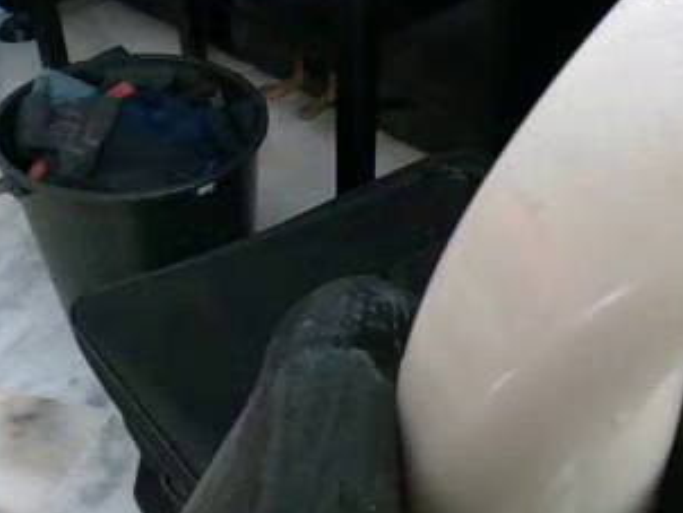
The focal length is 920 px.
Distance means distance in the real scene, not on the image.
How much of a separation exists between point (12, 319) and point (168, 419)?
50.2 centimetres

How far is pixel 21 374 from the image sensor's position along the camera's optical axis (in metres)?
1.06

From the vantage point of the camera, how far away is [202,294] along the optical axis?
81.2 centimetres

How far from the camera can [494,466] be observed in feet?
0.20

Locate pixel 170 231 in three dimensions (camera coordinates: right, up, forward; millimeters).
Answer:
(-167, 24, 907)

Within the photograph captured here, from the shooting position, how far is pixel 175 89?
3.316ft

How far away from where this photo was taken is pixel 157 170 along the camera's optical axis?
929mm

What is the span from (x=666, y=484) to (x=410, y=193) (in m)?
0.89

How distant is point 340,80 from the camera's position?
91.5 cm

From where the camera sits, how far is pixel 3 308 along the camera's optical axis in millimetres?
1145

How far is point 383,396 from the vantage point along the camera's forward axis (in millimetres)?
70

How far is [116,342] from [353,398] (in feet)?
2.38

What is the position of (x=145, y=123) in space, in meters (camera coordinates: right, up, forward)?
(-0.201, 0.137, 0.962)

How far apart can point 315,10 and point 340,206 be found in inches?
7.47

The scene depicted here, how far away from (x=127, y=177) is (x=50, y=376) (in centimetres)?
28.7

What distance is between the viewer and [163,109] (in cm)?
97.6

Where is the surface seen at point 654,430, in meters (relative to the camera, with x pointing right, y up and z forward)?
(0.021, -0.012, 0.060)
